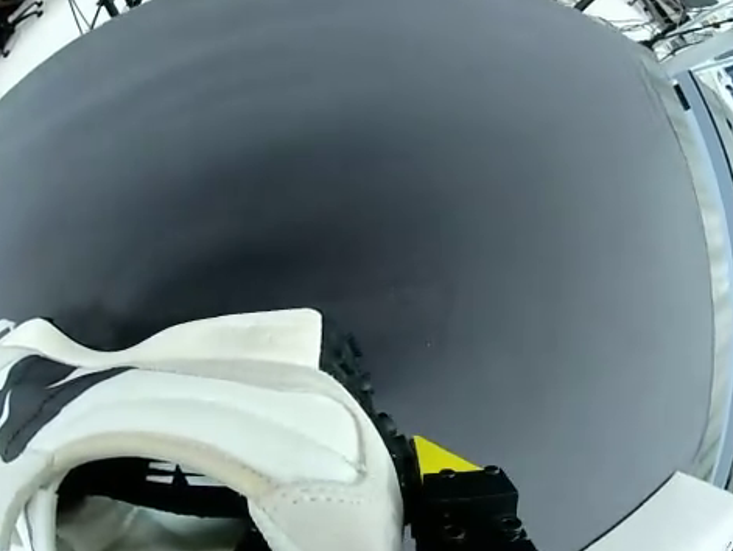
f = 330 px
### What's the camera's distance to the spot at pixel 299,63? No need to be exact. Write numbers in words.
Twenty centimetres

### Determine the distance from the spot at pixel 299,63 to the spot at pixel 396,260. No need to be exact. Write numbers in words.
Sixteen centimetres

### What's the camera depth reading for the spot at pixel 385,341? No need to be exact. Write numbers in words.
Nineteen centimetres

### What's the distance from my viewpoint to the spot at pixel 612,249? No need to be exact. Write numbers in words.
Twenty-three centimetres

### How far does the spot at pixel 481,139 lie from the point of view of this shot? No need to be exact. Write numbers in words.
Twenty-two centimetres

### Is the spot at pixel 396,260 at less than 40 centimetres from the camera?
Yep

